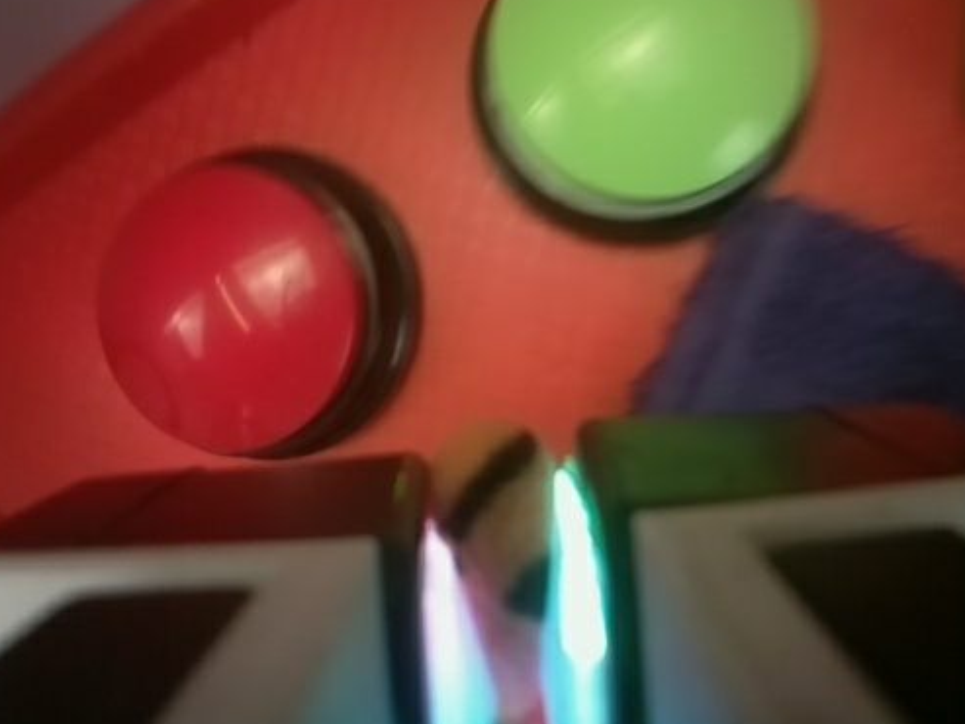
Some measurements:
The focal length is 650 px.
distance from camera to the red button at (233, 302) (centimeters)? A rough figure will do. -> 15cm
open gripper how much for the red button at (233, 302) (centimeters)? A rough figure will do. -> 7cm
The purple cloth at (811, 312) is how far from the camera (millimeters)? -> 151mm
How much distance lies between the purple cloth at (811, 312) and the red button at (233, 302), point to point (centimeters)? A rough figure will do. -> 14cm
